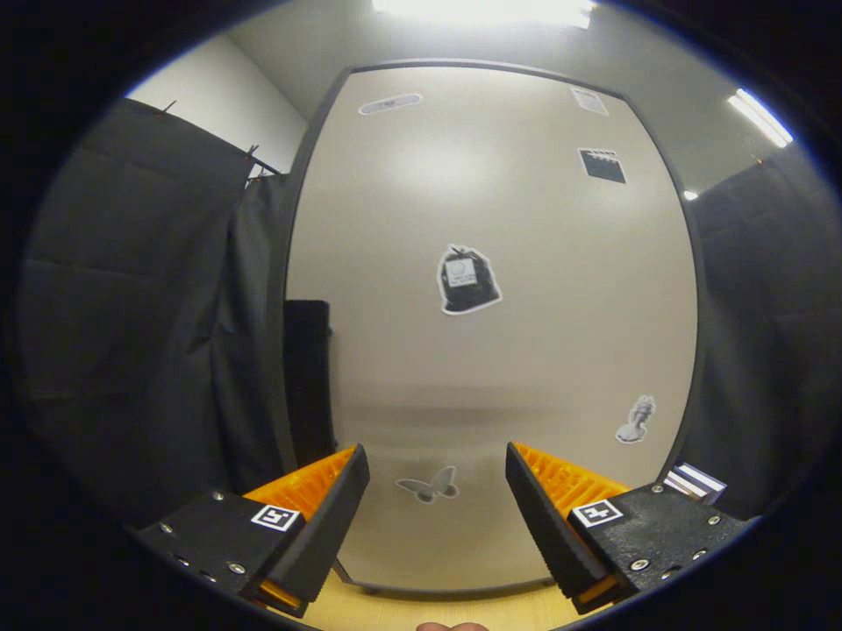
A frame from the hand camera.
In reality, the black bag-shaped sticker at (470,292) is 3.7 centimeters wide.
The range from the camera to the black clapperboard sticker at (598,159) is 18.7 centimeters.
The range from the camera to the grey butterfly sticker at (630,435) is 19.4 centimeters.
